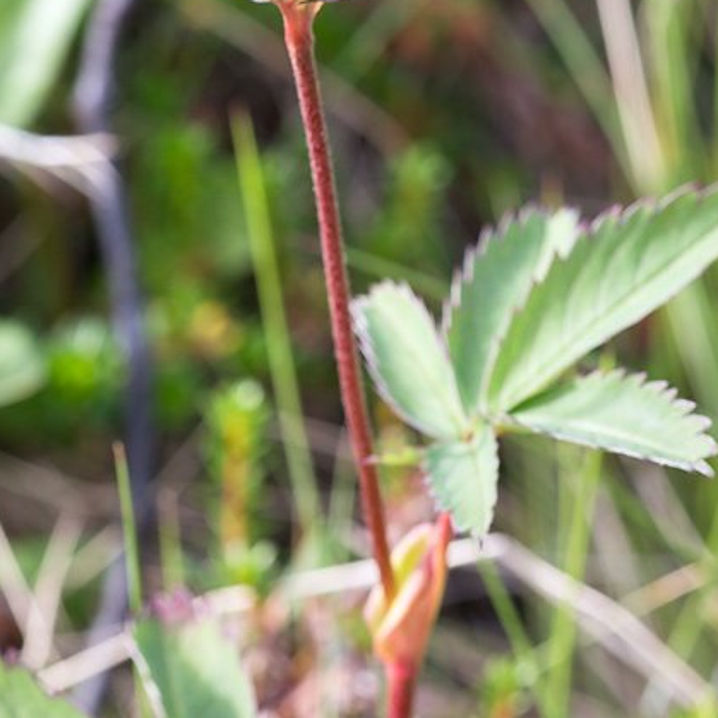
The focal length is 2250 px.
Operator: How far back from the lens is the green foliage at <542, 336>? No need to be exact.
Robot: 28 cm
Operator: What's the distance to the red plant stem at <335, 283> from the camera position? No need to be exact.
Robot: 27 cm
